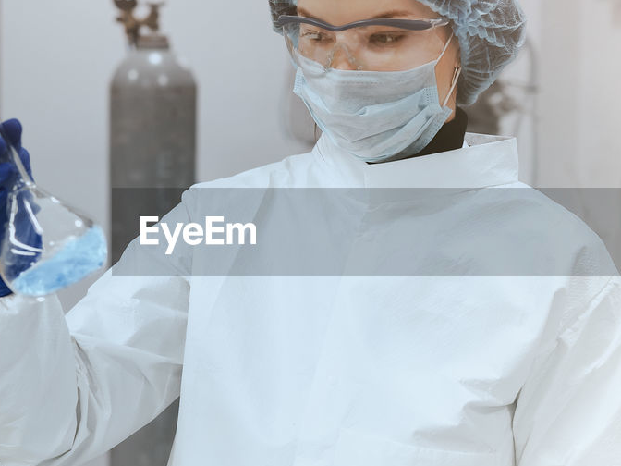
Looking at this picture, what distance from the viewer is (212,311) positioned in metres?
1.02

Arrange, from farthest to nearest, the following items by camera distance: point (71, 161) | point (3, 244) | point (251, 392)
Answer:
point (71, 161)
point (251, 392)
point (3, 244)

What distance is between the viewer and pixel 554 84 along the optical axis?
11.0 ft

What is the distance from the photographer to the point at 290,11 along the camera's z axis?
1.14m

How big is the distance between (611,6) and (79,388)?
102 inches

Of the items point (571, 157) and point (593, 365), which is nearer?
point (593, 365)

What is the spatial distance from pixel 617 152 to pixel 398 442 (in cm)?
245

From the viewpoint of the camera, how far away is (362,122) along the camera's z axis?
1.02 meters

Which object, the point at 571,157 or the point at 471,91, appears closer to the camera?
the point at 471,91

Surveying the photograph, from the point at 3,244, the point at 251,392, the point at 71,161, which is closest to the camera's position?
the point at 3,244

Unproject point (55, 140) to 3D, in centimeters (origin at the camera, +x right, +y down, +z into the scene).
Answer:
(-72, -26, 296)

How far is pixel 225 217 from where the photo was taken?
1.08 m

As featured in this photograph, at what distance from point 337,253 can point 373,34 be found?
215 mm

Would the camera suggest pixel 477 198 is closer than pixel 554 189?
Yes

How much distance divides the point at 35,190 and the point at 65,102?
2.20 m

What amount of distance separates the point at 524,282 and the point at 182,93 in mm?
1585

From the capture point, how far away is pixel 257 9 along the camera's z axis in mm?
3231

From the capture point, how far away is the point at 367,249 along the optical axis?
102 centimetres

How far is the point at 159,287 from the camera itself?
41.0 inches

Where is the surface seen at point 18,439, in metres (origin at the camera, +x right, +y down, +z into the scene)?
(-0.26, 0.18, 0.92)

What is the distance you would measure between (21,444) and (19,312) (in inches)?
5.4

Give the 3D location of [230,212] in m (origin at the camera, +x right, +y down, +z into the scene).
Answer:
(-0.08, -0.02, 1.08)

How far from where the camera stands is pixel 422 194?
1.05 metres
